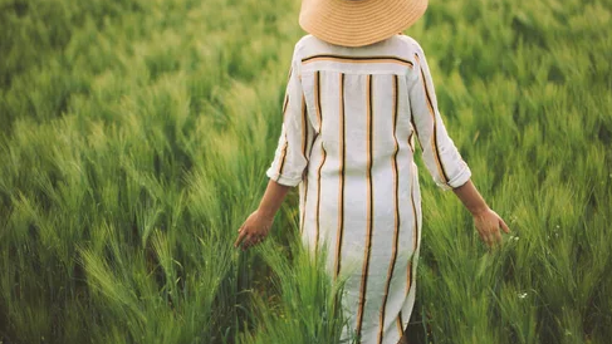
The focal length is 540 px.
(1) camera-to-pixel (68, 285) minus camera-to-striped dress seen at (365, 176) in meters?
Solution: 0.31
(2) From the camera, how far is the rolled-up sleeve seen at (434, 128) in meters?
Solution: 1.72
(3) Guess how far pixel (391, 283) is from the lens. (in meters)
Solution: 1.79
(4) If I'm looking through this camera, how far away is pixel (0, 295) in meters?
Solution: 1.83
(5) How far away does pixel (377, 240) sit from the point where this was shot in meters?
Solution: 1.72
